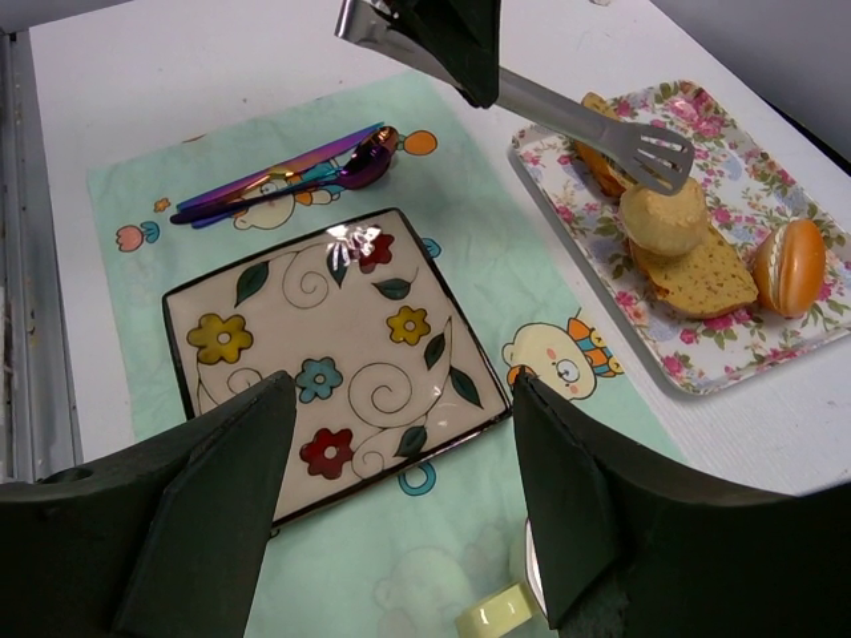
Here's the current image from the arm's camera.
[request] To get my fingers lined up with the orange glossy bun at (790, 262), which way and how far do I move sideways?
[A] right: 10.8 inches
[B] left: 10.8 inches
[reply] A
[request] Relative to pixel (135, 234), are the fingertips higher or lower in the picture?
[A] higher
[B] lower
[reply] B
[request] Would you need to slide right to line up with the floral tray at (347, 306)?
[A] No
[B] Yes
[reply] A
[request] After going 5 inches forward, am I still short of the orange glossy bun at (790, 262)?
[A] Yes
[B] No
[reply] A
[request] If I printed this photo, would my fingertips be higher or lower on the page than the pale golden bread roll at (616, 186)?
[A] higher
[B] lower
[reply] B
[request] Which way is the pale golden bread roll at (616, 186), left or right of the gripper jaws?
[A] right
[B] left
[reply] A
